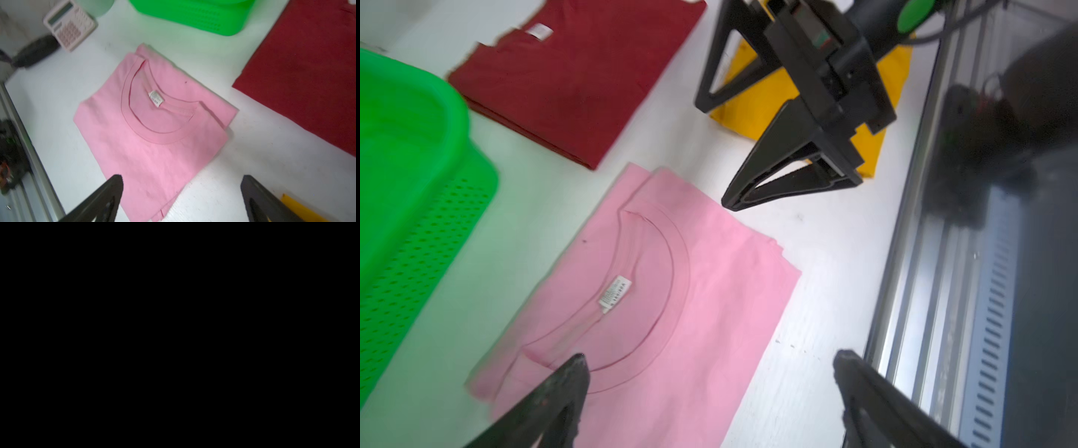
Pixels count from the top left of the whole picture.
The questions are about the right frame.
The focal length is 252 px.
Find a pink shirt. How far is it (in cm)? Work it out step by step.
Position in the image: (671, 291)
Edges: (549, 272), (740, 400)
Size in the image = sqrt((740 - 549)**2 + (400 - 272)**2) = 230 px
True size ~ 23.2 cm
Distance from the camera = focal length * true size / size in the image = 252 * 23.2 / 230 = 25.4 cm
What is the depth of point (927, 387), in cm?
26.2
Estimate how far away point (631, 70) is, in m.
0.33
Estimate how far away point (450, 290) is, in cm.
26.1
